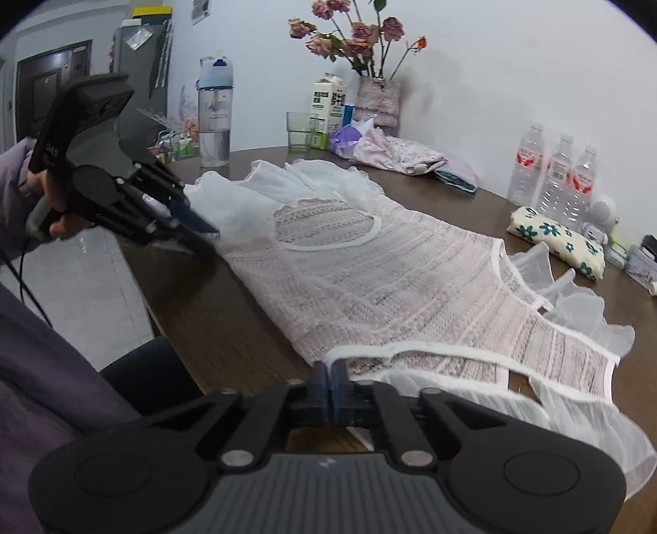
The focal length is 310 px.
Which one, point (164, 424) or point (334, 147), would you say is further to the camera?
point (334, 147)

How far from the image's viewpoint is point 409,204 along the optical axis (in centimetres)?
45.6

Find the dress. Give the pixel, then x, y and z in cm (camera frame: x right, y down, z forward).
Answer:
(390, 279), at (5.1, -1.3, 25.6)

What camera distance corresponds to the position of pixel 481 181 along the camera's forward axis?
0.70 metres

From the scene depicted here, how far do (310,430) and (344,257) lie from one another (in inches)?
6.77

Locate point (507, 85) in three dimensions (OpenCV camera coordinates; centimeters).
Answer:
(44.1, -52.0, 53.3)

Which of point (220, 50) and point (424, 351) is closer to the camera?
point (424, 351)

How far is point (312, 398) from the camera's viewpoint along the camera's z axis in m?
0.09

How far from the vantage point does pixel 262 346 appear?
0.19 metres

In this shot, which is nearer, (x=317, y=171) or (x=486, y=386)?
(x=486, y=386)

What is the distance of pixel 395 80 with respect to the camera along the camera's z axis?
2.450ft

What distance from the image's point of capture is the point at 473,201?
0.55 meters

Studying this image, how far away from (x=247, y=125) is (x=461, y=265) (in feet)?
4.84

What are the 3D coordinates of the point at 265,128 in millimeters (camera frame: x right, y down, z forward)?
(-307, -782, 1272)

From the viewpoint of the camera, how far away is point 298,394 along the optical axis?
0.09m

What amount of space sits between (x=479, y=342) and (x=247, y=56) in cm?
165.4

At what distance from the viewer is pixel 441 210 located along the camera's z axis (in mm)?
458

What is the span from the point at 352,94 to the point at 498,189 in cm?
51.6
